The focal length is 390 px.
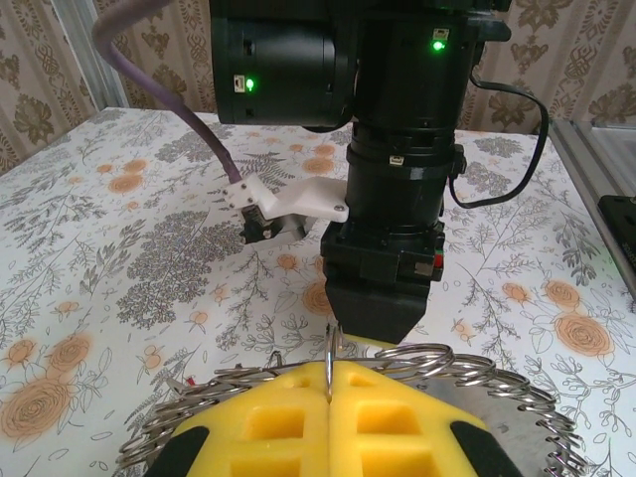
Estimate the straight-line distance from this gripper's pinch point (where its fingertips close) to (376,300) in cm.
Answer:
11.7

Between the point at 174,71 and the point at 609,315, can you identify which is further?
the point at 174,71

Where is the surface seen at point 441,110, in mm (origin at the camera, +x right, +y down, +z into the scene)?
(52, -56, 168)

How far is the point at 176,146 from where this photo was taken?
545mm

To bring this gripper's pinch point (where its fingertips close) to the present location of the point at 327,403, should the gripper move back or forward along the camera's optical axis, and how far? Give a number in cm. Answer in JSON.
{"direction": "back", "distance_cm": 2.3}

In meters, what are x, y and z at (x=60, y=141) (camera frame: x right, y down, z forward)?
(-0.386, -0.144, 0.566)

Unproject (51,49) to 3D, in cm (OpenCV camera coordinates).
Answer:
(-41.5, -29.2, 58.8)

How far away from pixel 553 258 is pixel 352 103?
0.28 m

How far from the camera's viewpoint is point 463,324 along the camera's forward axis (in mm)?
307

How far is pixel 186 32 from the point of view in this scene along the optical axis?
607 millimetres

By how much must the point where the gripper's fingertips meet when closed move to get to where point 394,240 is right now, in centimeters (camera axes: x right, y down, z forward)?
(3.5, -3.3, 10.2)

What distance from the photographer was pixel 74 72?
0.63 metres

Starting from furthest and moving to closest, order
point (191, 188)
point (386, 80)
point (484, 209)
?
point (191, 188) > point (484, 209) > point (386, 80)

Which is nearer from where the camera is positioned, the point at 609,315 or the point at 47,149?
the point at 609,315

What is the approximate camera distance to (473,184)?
1.495ft

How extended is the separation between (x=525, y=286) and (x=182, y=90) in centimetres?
62.1

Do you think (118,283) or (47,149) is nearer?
(118,283)

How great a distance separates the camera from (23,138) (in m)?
0.56

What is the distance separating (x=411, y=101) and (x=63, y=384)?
297 millimetres

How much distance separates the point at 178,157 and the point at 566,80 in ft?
1.82

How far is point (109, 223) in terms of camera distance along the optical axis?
41.4 centimetres

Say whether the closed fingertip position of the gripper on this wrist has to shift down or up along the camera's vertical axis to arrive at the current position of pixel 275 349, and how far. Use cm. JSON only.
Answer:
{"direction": "down", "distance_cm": 4.9}

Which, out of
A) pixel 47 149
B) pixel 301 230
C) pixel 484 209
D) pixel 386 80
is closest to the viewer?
pixel 386 80

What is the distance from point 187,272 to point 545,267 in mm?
328

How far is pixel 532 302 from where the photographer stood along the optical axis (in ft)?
1.05

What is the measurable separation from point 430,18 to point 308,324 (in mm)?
229

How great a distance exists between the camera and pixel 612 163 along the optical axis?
483 mm
